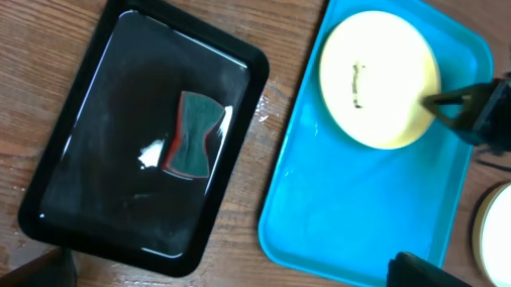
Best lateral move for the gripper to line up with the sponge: left.
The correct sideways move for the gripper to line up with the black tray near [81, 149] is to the left.
